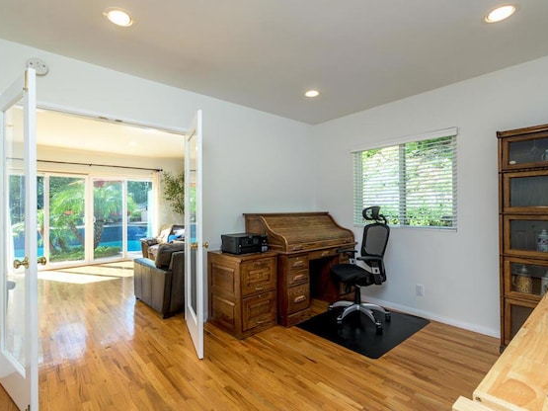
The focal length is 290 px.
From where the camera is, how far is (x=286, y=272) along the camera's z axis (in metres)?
3.03

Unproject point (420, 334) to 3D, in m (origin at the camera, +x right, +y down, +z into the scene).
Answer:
(1.42, 1.26, 2.88)

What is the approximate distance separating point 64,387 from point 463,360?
10.0 ft

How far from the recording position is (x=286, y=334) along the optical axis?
2.85m

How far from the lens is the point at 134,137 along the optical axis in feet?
16.2

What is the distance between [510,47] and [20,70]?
154 inches

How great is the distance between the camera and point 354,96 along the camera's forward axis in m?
3.32

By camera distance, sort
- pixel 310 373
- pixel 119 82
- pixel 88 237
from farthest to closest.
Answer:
pixel 88 237 → pixel 119 82 → pixel 310 373

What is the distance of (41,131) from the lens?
445 cm

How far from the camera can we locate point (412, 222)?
3476 mm

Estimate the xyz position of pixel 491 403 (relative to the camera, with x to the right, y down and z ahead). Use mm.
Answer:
(516, 472, 711)

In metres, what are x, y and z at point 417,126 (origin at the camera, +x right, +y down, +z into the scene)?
(1.63, -0.90, 3.37)

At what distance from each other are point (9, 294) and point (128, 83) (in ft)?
6.57

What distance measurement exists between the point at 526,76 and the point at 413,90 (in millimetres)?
914

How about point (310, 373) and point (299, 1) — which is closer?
point (299, 1)

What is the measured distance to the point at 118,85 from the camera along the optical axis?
8.53 feet

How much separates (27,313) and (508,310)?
350cm

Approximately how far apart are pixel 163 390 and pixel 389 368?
170cm

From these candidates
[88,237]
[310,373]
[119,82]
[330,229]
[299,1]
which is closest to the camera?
[299,1]

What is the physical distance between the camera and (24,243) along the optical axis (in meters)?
1.59

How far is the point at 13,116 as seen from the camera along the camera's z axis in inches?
70.7

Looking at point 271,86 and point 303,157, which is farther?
point 303,157
